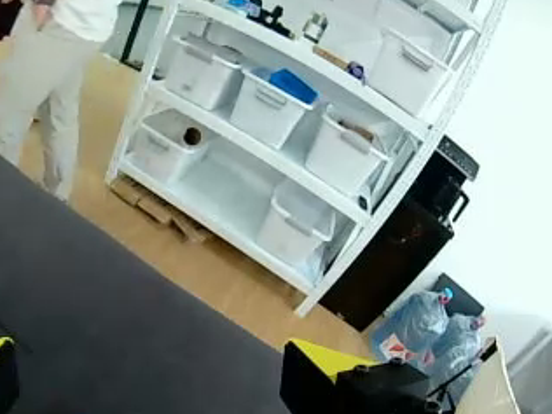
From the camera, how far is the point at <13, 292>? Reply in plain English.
Close to 0.28 m.

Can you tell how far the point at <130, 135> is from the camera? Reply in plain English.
I'd estimate 1.55 m.

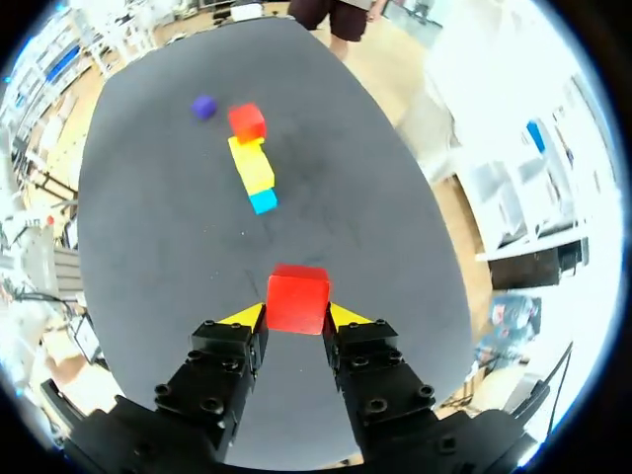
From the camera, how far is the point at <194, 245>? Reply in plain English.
Close to 0.26 m.

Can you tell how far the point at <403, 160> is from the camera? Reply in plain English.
I'd estimate 0.34 m.

